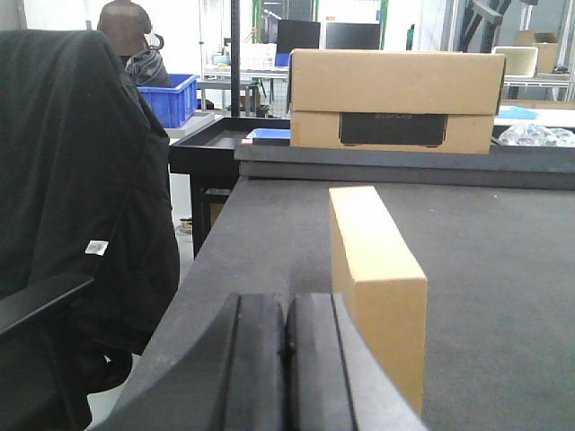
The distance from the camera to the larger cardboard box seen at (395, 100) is 100.4 cm.
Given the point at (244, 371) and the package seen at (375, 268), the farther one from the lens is the package seen at (375, 268).
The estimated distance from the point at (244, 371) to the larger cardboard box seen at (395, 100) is 99.7 cm.
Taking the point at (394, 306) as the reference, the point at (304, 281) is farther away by 28.5 cm.
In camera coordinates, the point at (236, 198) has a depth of 95.1 cm.
